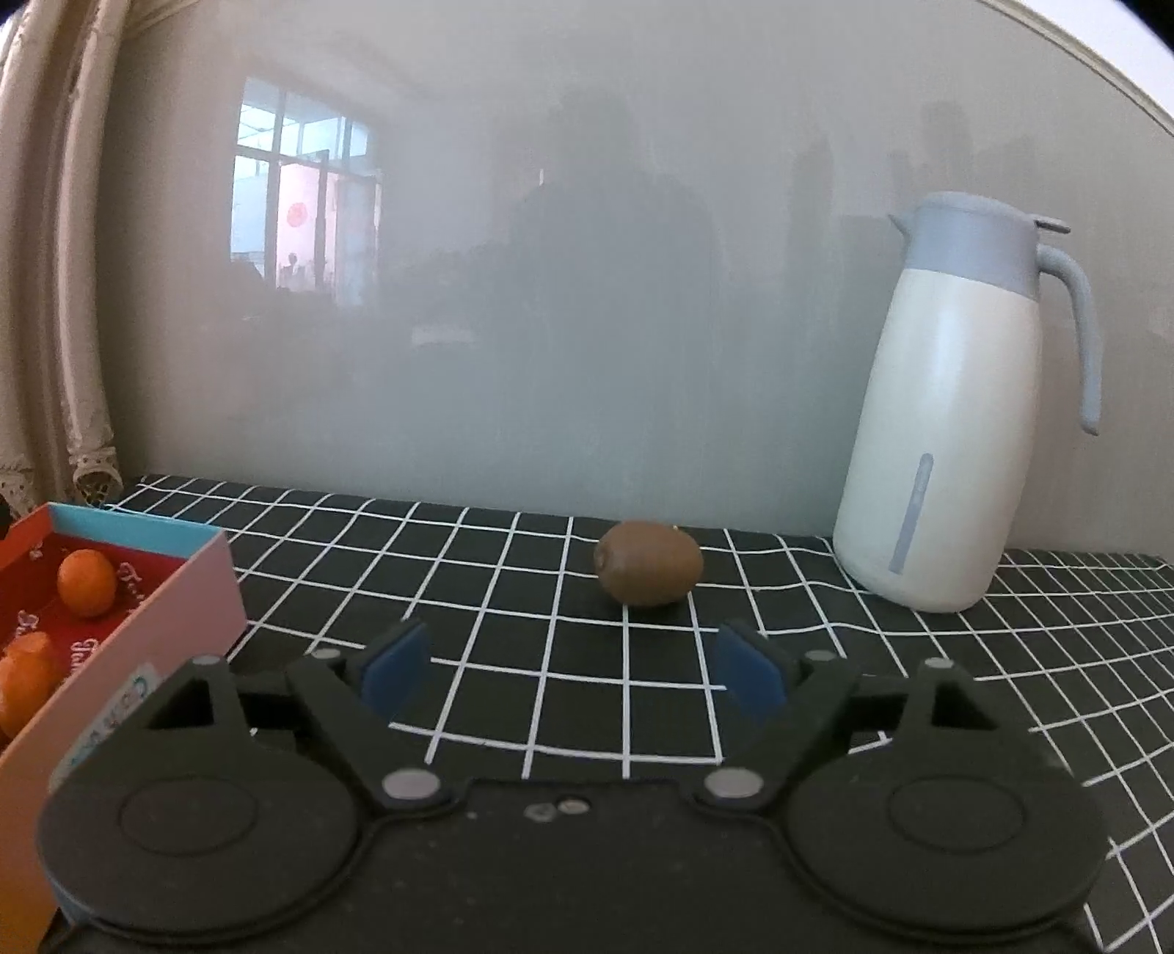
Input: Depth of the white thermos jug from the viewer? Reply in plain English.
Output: 0.268 meters, roughly.
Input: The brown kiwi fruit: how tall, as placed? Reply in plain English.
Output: I'd say 0.041 meters.
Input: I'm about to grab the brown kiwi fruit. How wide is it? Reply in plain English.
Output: That'd be about 0.060 meters.
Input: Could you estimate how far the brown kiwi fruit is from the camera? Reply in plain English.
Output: It's about 0.285 meters away.
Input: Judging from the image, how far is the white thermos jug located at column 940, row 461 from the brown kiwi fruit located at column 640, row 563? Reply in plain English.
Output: 0.188 meters or so.
